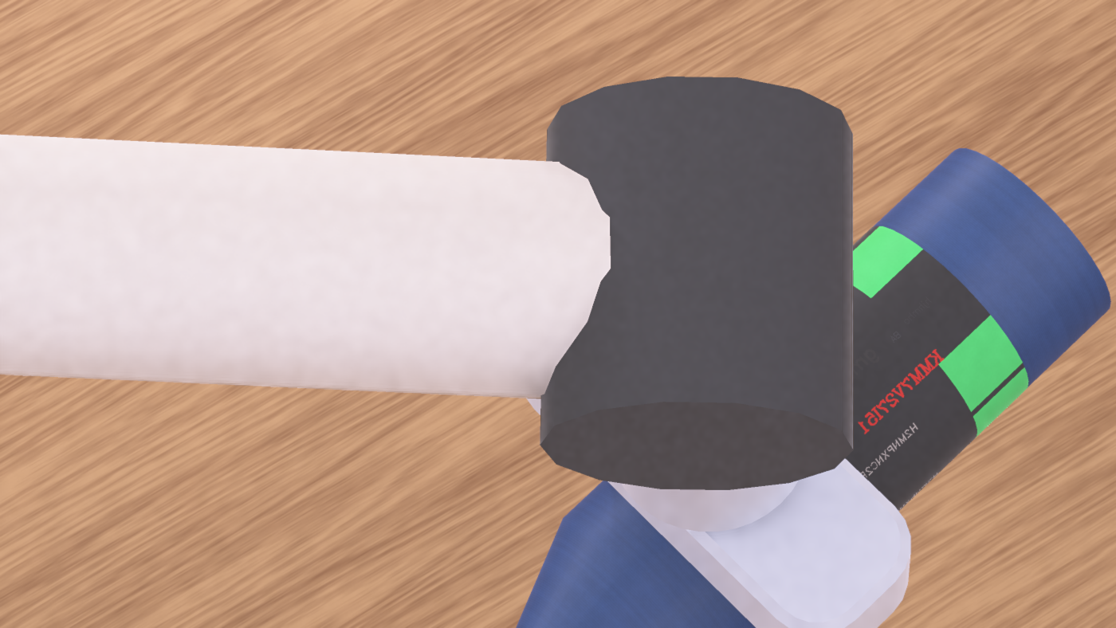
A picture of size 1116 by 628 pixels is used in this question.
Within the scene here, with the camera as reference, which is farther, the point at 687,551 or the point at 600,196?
the point at 687,551

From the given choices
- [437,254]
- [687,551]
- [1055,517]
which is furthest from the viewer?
[1055,517]

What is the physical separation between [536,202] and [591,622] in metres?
0.267

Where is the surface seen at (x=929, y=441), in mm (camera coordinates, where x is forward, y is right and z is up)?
(1428, 124, -42)

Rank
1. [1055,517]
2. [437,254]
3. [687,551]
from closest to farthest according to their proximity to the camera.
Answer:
1. [437,254]
2. [687,551]
3. [1055,517]

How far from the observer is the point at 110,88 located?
1.852m

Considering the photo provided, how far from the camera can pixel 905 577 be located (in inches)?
52.91

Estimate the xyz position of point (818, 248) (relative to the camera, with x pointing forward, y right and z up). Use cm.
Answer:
(117.7, 7.1, 1.8)

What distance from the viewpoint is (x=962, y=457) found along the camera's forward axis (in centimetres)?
179.8

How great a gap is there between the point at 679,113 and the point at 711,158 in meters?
0.016

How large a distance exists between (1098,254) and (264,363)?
72.3 cm

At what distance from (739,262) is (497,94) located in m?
0.698

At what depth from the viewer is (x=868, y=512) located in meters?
1.330

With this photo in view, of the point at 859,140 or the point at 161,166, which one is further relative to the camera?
the point at 859,140

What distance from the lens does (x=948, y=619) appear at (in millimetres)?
1776

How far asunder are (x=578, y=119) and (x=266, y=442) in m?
0.632

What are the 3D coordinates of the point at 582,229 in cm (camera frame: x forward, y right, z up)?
(117.1, 0.7, 2.3)

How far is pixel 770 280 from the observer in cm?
116.3

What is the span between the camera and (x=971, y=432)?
1443 millimetres

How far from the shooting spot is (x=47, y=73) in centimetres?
185.4

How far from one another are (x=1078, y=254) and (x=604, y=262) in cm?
31.2

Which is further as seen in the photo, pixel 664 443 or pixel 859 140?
pixel 859 140

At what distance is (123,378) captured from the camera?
3.908ft
